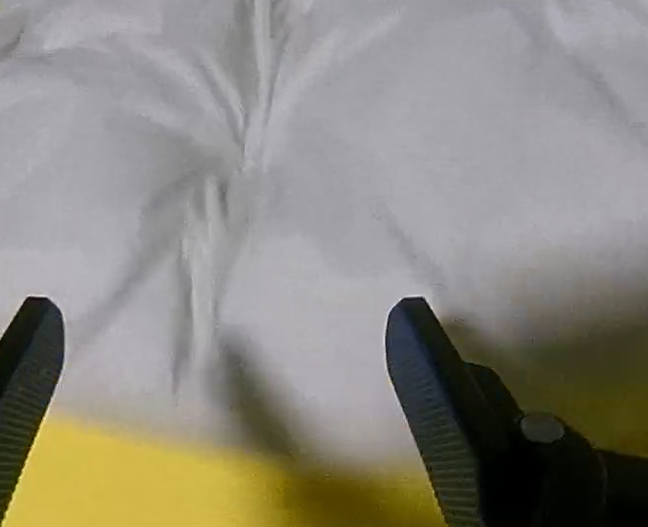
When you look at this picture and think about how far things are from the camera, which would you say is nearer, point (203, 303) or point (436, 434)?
point (436, 434)
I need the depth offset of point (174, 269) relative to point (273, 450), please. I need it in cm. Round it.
3
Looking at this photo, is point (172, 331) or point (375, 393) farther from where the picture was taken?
point (172, 331)
